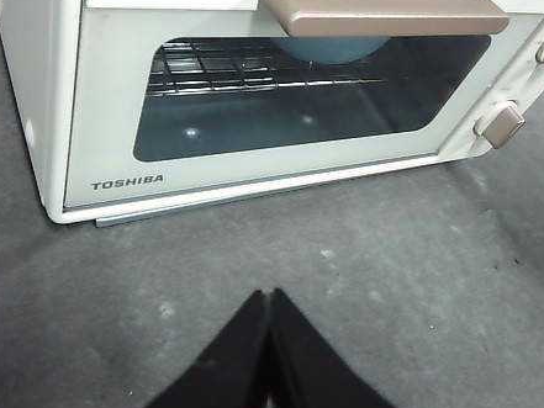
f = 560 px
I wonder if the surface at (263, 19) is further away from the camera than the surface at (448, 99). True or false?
False

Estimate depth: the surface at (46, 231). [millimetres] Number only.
350

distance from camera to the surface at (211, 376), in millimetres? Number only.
87

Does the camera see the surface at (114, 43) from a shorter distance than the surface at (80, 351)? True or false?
True

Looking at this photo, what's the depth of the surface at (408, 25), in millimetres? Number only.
258

